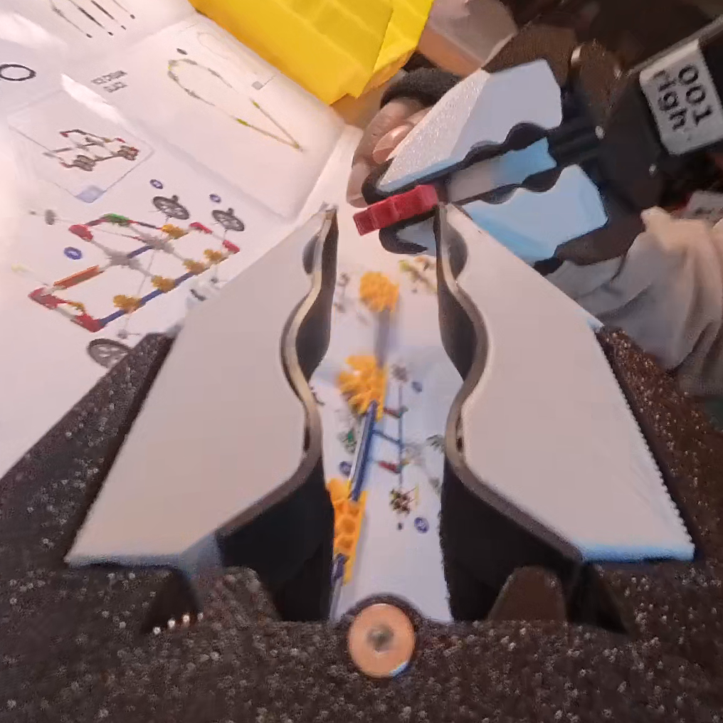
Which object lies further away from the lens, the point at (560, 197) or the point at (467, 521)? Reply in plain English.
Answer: It's the point at (560, 197).
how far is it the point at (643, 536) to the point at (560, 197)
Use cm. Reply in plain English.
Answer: Roughly 14.5 cm.
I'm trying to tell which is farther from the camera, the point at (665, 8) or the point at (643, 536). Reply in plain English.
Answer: I'd go with the point at (665, 8).
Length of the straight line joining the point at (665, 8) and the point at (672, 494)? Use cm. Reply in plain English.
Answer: 140.7 cm
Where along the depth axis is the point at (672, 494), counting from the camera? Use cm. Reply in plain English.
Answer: Close to 7.1 cm.
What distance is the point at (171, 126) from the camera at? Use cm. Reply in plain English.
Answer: I'd say 31.7 cm.
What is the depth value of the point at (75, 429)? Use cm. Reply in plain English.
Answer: The point at (75, 429) sits about 8.2 cm away.
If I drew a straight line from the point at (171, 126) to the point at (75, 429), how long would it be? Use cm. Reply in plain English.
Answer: About 28.3 cm, straight-line.
